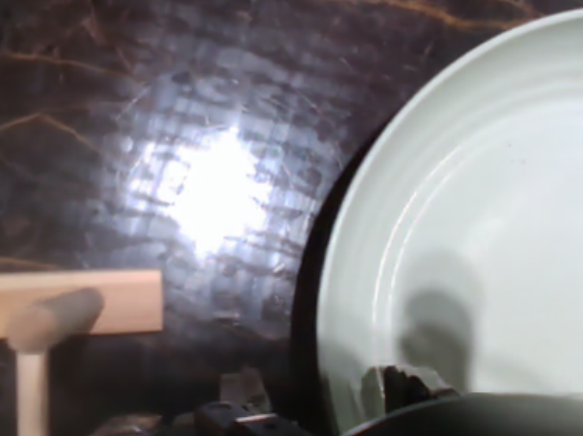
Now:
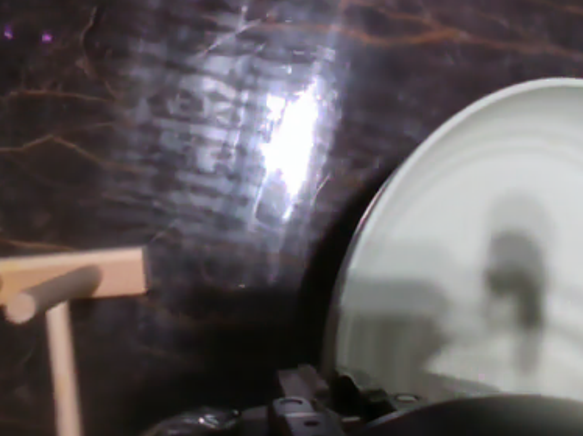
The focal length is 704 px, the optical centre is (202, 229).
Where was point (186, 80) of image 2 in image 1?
[223, 54]
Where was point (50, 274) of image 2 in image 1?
[27, 300]
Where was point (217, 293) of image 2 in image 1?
[251, 336]
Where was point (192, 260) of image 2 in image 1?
[220, 290]
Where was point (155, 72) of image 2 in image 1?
[183, 42]
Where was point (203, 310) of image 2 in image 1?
[231, 359]
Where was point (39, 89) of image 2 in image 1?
[27, 53]
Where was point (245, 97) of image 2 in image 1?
[298, 81]
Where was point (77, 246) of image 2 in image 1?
[63, 265]
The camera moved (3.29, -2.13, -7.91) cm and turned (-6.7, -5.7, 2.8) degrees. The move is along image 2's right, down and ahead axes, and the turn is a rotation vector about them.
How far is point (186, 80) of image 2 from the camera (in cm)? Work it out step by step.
Same point in image 1: (223, 54)
Lens distortion: small
With the camera's turn undone = (223, 54) rotated by (6.7, 5.7, -2.8) degrees = (285, -41)
Parallax in y = -41 − 80 = -121 px
Pixels from centre = -41 − 229 = -270 px
Depth = (focal length × move down − pixels from centre × move ahead) ÷ parallax = (704 × (-2.13) − (-270) × (-7.91)) ÷ (-121) = (-1499.52 − 2135.7) ÷ (-121) = -3635.22 ÷ (-121) = 30.0 cm
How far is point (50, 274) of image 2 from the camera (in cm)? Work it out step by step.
Same point in image 1: (27, 300)
Lens distortion: small
With the camera's turn undone = (27, 300) rotated by (6.7, 5.7, -2.8) degrees = (102, 223)
Parallax in x = 102 − 50 = 52 px
Pixels from centre = 102 − 202 = -100 px
Depth = (focal length × move right − pixels from centre × move ahead) ÷ parallax = (704 × 3.29 − (-100) × (-7.91)) ÷ 52 = (2316.16 − 791) ÷ 52 = 1525.16 ÷ 52 = 29.3 cm
